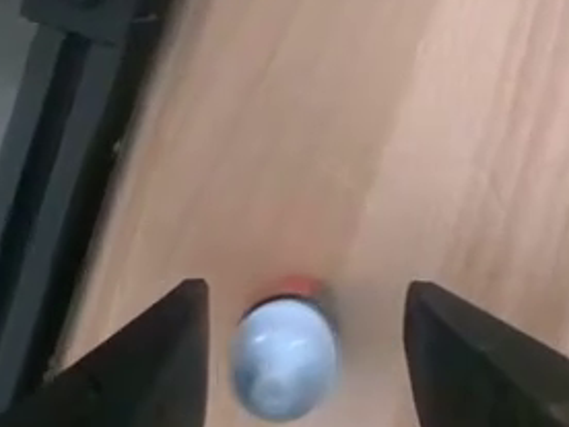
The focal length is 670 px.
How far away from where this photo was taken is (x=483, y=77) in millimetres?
132

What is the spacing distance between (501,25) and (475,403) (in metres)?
0.078

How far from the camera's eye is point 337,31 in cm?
13.5

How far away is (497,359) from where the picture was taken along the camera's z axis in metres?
0.080

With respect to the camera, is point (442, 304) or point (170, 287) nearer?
point (442, 304)

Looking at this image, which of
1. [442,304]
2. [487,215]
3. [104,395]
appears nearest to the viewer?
[104,395]

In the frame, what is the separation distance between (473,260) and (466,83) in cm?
3.5

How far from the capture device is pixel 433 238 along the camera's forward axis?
135 millimetres

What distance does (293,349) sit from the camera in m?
0.105

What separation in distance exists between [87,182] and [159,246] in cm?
2.0

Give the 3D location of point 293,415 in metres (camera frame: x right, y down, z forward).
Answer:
(0.001, 0.032, 0.107)

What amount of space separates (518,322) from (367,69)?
0.192ft

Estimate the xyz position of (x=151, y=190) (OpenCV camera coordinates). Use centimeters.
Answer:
(-2.8, -0.5, 14.0)

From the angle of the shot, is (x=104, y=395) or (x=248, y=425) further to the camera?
(x=248, y=425)

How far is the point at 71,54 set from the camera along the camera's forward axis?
13.6 cm

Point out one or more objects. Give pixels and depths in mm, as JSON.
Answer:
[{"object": "pale cap", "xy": [283, 355], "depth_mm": 104}]

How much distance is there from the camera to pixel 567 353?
0.133 meters

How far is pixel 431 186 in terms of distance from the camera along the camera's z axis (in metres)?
0.134
